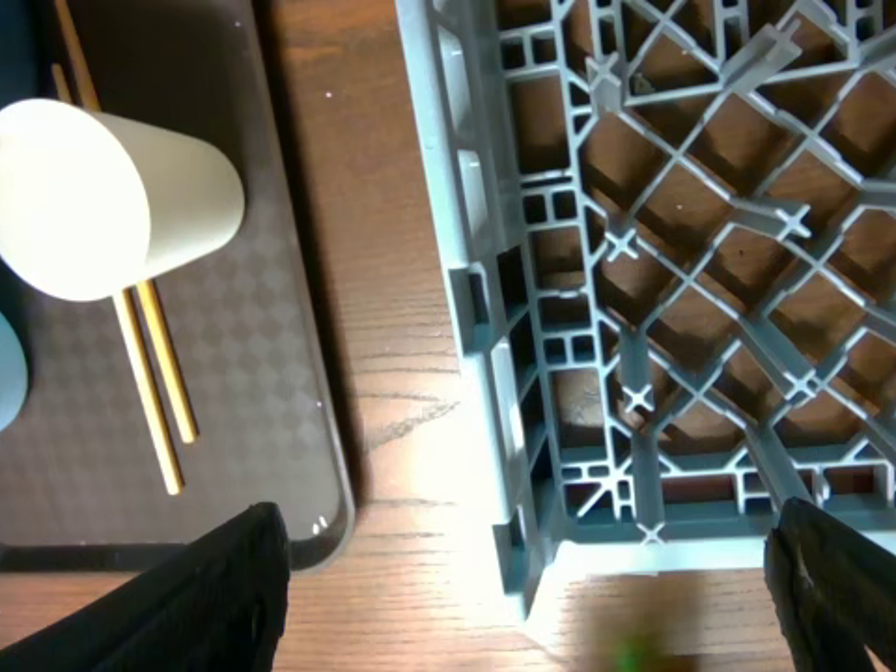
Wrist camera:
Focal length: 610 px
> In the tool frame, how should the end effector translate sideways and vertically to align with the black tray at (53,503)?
29.8 cm left / 18.5 cm down
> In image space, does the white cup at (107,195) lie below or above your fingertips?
above
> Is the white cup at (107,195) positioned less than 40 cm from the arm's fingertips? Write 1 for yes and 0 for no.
1
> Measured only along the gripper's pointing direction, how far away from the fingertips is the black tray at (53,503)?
22.8 cm
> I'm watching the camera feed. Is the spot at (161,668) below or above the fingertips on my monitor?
below
